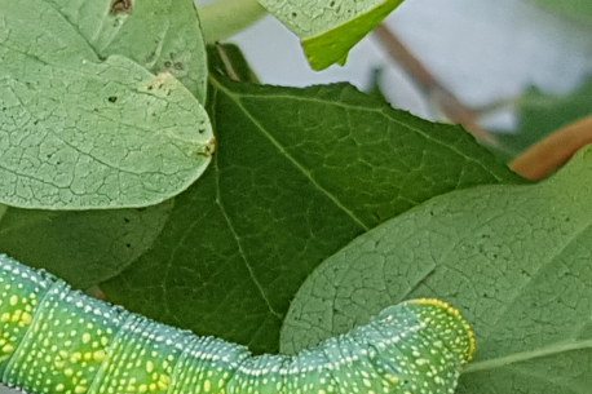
Prompt: I want to know how far the green leaf seen at [288, 204] is from the camera.
Response: 8.9 centimeters

